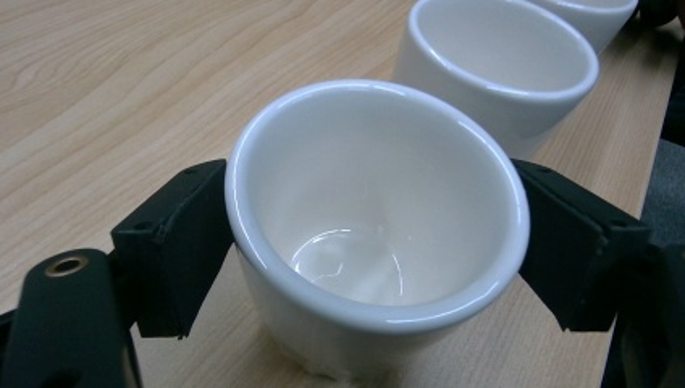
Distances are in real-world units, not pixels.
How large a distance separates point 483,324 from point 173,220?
114 mm

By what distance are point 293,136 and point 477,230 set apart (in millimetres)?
50

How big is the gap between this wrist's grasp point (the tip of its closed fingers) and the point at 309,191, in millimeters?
16

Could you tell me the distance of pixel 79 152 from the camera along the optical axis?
0.498ft

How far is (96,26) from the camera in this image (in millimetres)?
204

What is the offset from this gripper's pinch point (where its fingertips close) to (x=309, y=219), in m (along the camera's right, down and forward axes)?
(-0.016, 0.013, 0.015)

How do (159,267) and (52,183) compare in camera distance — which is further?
(52,183)

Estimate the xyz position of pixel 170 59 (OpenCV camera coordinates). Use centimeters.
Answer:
(-9.6, -7.6, 19.5)

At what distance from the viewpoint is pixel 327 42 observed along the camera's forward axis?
0.22 meters

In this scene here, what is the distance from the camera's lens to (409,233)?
0.12 m

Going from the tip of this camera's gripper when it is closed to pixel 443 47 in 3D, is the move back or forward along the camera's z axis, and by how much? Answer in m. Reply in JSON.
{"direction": "forward", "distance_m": 0.028}

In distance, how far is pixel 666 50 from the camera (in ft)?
0.90

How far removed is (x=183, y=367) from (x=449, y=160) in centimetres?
10.3

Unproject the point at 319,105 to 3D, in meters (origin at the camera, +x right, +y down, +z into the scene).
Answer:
(-0.006, -0.023, 0.089)

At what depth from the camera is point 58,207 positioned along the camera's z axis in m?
0.14

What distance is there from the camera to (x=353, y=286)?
0.13 m

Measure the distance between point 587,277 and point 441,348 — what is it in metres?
0.07

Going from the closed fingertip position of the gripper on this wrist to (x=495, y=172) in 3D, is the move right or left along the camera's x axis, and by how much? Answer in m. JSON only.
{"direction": "right", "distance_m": 0.029}

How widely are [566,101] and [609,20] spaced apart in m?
0.07

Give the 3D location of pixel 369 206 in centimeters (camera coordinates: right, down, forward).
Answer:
(0.9, 0.4, 12.2)

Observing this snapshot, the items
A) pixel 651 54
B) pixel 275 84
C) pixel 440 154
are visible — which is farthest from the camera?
pixel 651 54

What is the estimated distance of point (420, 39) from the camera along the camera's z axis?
10.6cm

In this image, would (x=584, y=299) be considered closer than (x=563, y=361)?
Yes

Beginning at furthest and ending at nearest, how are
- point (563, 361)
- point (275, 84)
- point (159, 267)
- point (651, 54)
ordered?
point (651, 54)
point (275, 84)
point (563, 361)
point (159, 267)

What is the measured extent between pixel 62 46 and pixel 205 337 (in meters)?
0.18

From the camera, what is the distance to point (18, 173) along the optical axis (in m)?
0.14

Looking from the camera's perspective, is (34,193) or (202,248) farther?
(34,193)
